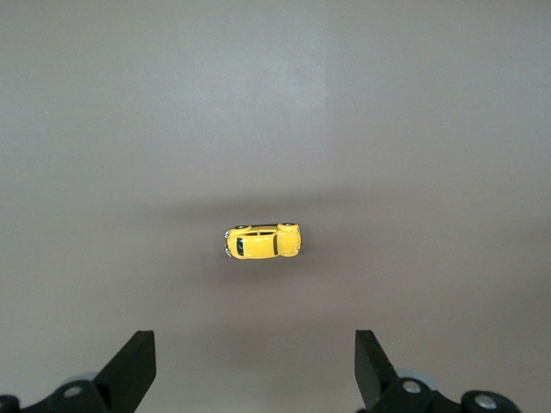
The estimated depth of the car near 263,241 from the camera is 47cm.
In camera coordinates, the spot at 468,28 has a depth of 46cm.
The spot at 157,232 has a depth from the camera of 50cm.
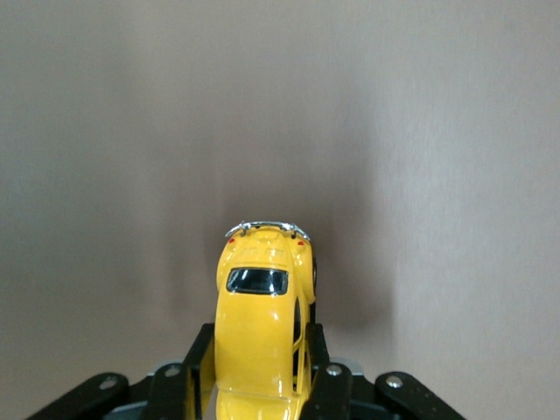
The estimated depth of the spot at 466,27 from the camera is 15cm.
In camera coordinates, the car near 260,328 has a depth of 14cm.
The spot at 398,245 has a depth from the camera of 16cm.
